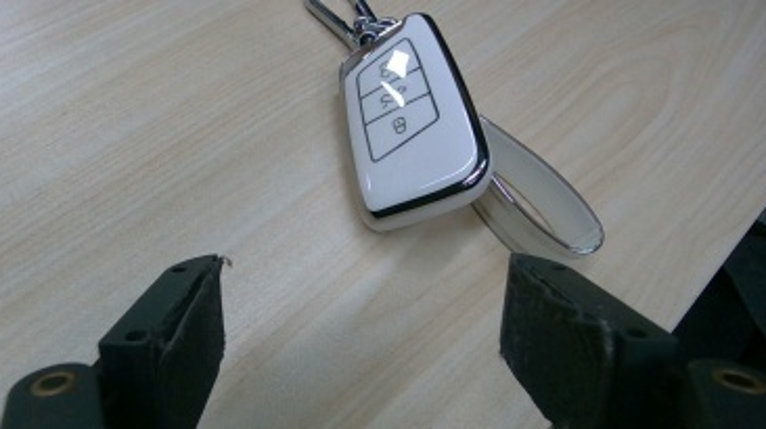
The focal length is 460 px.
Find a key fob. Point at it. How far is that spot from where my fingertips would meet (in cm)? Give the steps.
Where the fingertips would meet: pixel (367, 281), depth ≈ 11.4 cm
Key fob: pixel (421, 164), depth ≈ 12.9 cm
Ahead = object depth − fingertip depth = 12.9 − 11.4 = 1.5 cm
Right of the fingertips ≈ 1.7 cm
Down from the fingertips ≈ -3.2 cm
Straight-line distance = √(ahead² + right² + down²) = √(1.5² + 1.7² + (-3.2)²) = 3.9 cm
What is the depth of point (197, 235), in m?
0.138
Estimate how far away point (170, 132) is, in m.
0.152
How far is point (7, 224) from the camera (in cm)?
13.3
